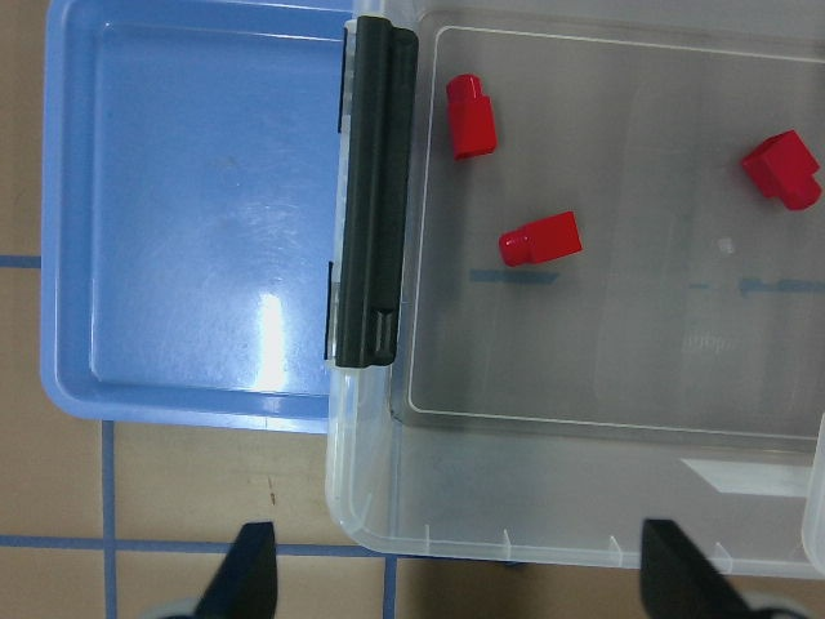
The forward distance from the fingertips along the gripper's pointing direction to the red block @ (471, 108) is 29.9 centimeters.
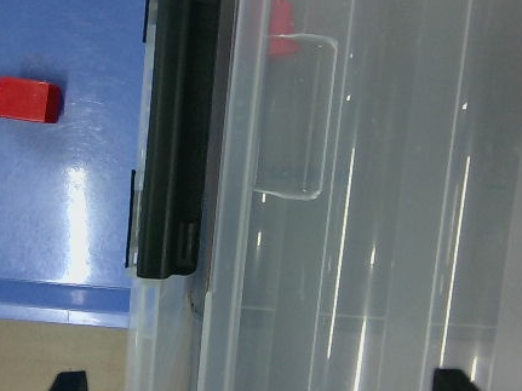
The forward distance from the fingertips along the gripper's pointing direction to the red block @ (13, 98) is 27.7 centimeters.
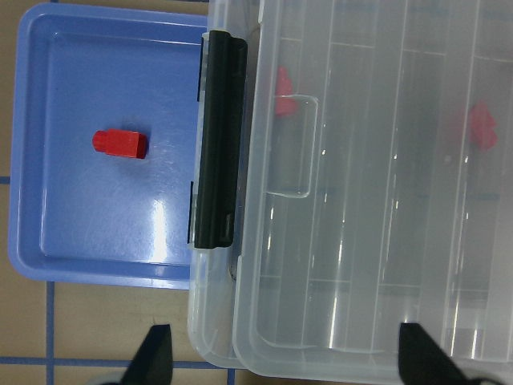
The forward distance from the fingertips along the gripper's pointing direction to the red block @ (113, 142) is 29.4 centimeters.
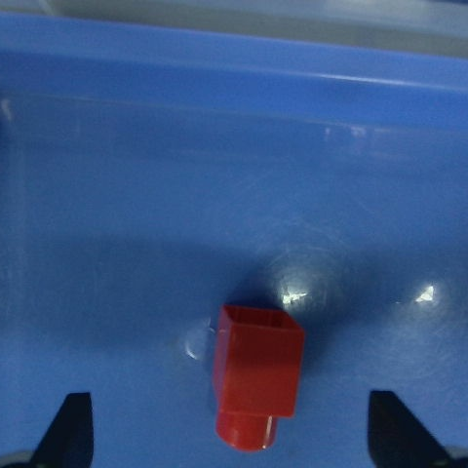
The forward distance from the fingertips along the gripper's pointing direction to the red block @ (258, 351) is 2.7 centimeters.
